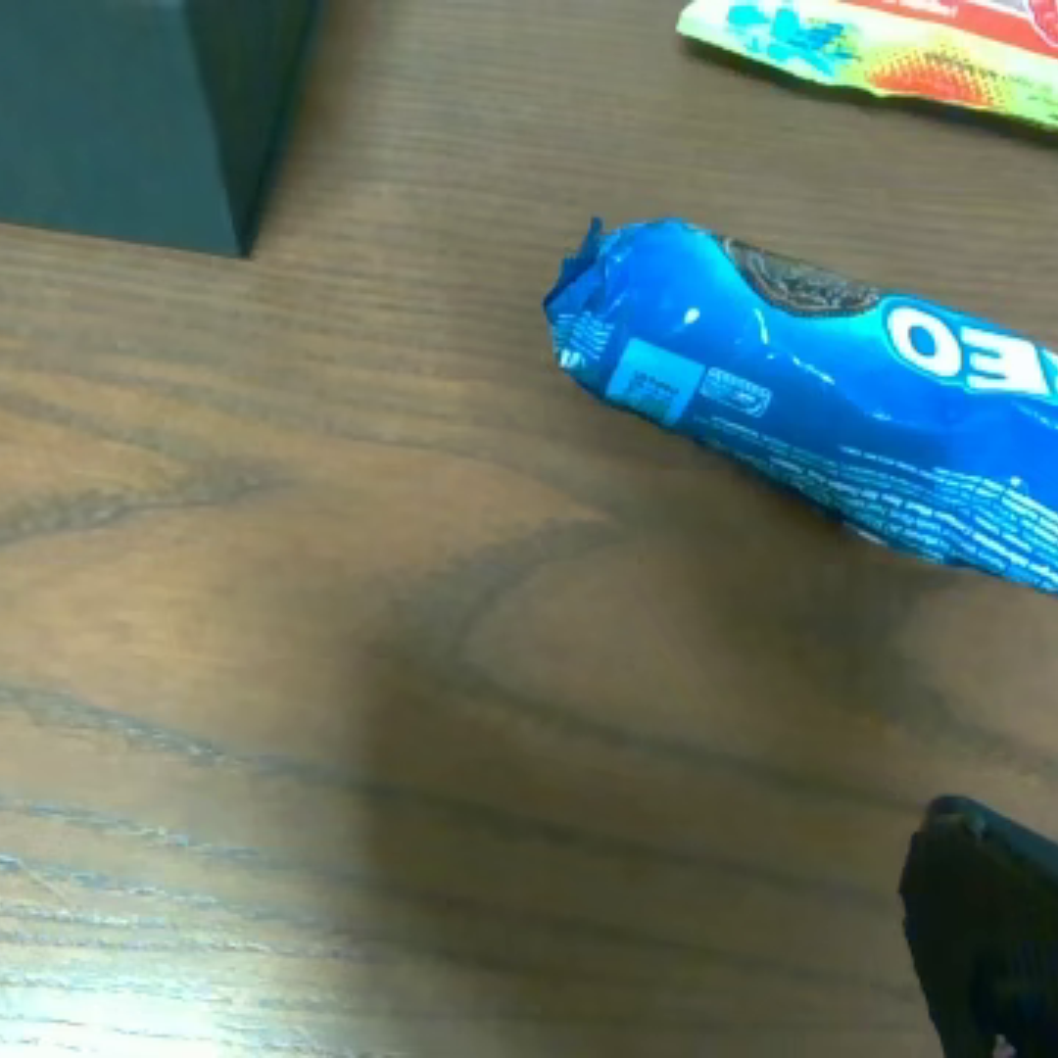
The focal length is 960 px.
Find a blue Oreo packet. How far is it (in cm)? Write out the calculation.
Pixel: (965, 442)
Endpoints: (939, 559), (1013, 336)
Size in the image = √((1013 − 939)² + (559 − 336)²) = 235 px
Real size ≈ 4.9 cm
Distance from the camera = focal length × real size ÷ size in the image = 960 × 4.9 ÷ 235 = 20.0 cm
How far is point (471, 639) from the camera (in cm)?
21.0
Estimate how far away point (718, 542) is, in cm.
22.1
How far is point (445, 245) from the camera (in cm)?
24.8
